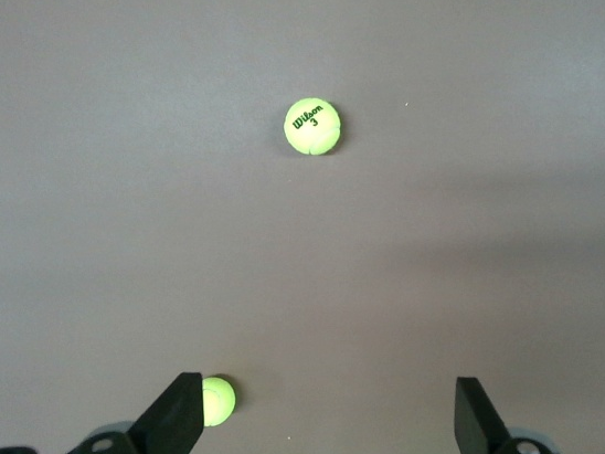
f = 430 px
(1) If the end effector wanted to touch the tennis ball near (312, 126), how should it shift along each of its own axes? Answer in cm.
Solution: The gripper should go 4.2cm to the left, 16.4cm up and 35.2cm forward.
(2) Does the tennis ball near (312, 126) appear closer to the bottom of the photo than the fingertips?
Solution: No.
